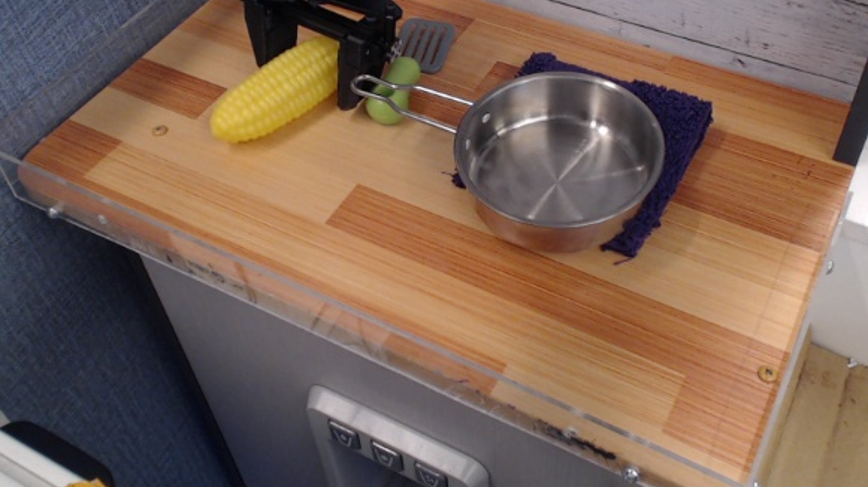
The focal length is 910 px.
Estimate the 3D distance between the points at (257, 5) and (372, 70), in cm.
7.0
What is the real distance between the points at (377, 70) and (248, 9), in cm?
7.7
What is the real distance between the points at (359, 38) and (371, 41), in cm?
0.6
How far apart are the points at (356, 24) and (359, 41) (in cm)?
1.8
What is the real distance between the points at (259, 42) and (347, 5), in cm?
7.3
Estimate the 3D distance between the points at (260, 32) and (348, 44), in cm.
6.3
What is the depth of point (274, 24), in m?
0.508
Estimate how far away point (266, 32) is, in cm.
50.5
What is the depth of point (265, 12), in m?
0.496
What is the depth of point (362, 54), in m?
0.467
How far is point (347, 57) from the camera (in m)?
0.473
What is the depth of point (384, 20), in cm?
45.7
